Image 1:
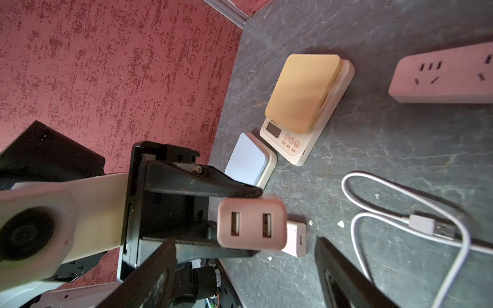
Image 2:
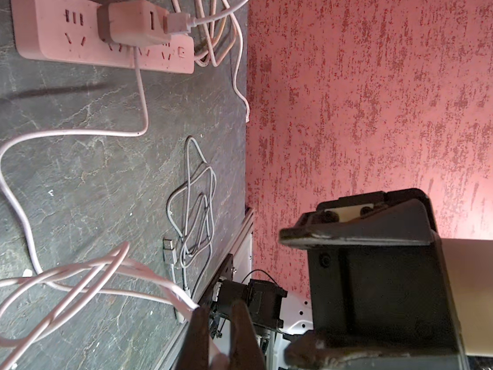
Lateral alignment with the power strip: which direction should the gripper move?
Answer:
Left.
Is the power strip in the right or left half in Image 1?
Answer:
Right.
